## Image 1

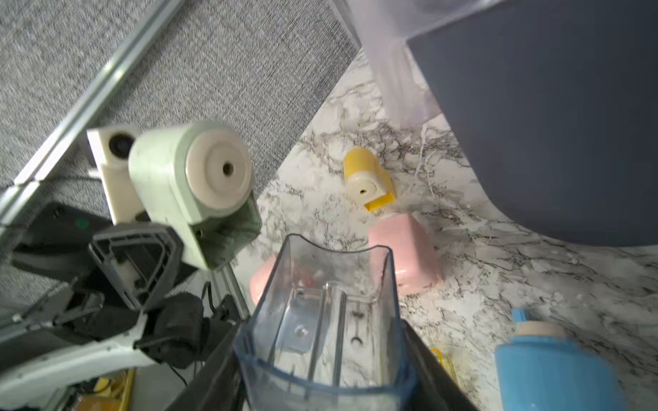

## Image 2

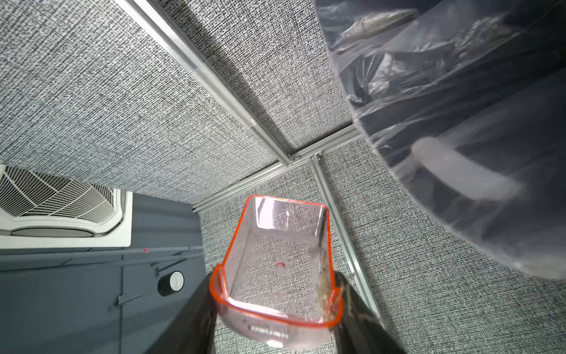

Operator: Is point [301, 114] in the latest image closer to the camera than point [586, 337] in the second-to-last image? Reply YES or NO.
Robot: NO.
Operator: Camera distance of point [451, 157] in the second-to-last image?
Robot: 35.0 cm.
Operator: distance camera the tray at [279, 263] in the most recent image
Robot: 9.5 cm.
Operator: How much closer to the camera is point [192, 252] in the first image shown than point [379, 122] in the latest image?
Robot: 4.0 cm.
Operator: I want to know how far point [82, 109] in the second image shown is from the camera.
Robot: 35.7 cm.
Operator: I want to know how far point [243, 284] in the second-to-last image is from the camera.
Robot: 52.8 cm.
